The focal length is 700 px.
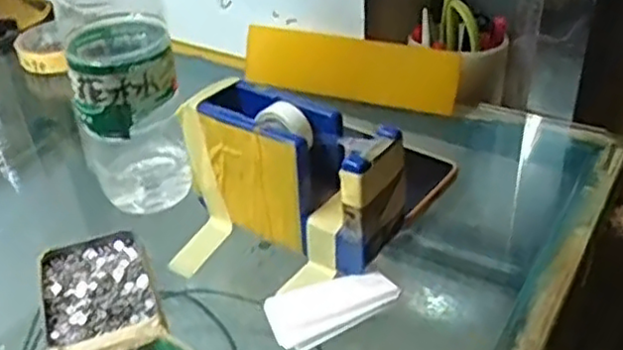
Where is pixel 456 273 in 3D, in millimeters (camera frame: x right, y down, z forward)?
(134, 91, 647)

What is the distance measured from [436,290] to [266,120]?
300mm

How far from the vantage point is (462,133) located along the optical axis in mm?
580

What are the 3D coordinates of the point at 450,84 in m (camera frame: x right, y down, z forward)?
(0.110, -0.072, 0.554)

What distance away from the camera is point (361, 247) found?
0.386 meters

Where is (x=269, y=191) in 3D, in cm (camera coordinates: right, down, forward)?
(-2.5, 1.0, 41.2)

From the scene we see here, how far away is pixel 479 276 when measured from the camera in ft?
2.095

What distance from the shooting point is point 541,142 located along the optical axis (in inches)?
21.35

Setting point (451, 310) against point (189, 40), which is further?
point (189, 40)

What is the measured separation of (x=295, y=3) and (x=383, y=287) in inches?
12.11

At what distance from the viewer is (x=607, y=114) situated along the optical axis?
1253mm

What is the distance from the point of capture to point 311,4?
0.594 metres

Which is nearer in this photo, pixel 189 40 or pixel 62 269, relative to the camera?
pixel 62 269

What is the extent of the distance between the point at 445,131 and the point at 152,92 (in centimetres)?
26.3

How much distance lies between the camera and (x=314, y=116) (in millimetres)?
408

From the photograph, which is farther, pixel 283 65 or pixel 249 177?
pixel 283 65

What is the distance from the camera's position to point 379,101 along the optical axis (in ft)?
1.889

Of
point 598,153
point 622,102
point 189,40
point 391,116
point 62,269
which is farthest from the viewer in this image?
point 622,102

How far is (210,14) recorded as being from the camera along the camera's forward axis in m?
0.663

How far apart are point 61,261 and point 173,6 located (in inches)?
13.18

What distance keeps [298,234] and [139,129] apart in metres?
0.118

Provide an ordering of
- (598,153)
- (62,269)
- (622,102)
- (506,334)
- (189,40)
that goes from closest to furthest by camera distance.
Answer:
(506,334), (62,269), (598,153), (189,40), (622,102)

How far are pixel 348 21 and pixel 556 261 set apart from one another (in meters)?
0.267
